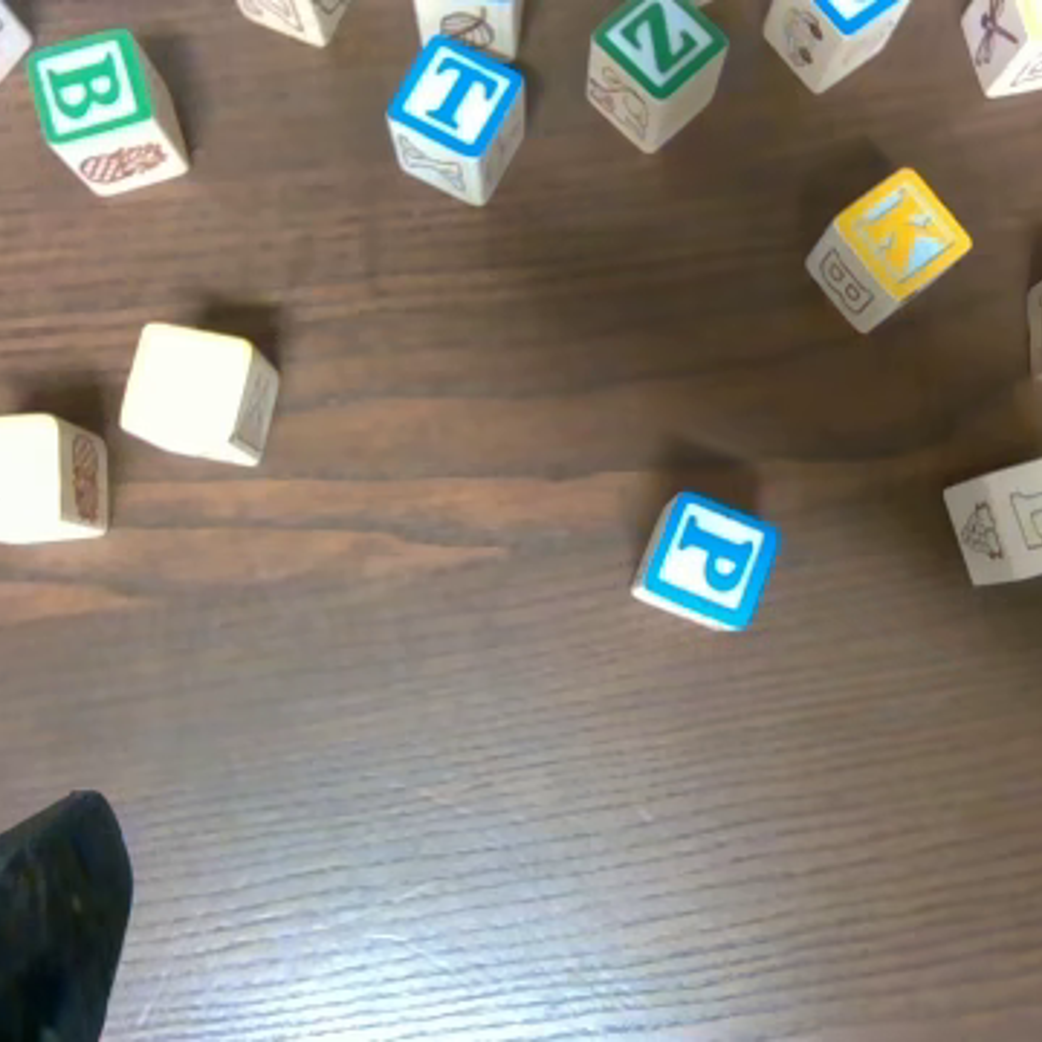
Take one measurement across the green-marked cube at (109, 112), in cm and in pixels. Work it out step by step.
Physical size ≈ 3.5 cm
Endpoints: (44, 133), (168, 94)
Apparent size = √((168 − 44)² + (133 − 94)²) = 130 px
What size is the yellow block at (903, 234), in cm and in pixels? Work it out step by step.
Physical size ≈ 3.1 cm
Endpoints: (869, 193), (938, 276)
Apparent size = √((938 − 869)² + (276 − 193)²) = 108 px
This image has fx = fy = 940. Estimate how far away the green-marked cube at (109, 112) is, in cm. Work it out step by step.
Depth = focal length × physical size ÷ apparent size = 940 × 3.5 ÷ 130 = 25.3 cm
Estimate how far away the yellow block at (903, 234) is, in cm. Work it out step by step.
Depth = focal length × physical size ÷ apparent size = 940 × 3.1 ÷ 108 = 27.0 cm
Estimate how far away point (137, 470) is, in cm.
27.6
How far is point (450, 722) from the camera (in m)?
0.271
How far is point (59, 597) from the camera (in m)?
0.270
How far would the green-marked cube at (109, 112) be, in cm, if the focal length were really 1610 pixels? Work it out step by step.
Depth = focal length × physical size ÷ apparent size = 1610 × 3.5 ÷ 130 = 43.3 cm
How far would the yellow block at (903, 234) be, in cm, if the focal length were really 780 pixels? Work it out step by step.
Depth = focal length × physical size ÷ apparent size = 780 × 3.1 ÷ 108 = 22.4 cm
